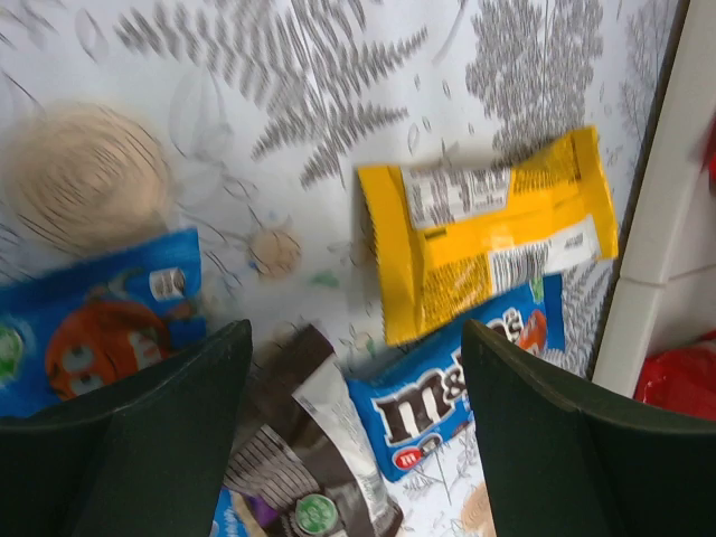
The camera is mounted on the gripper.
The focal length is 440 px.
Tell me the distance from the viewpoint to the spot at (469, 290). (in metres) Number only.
0.177
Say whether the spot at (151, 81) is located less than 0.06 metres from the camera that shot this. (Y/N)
N
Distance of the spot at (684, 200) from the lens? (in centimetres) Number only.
24.8
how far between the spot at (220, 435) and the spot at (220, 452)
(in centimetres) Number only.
0.5
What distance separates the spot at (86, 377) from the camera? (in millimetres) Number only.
113
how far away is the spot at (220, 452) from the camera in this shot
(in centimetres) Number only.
11.9
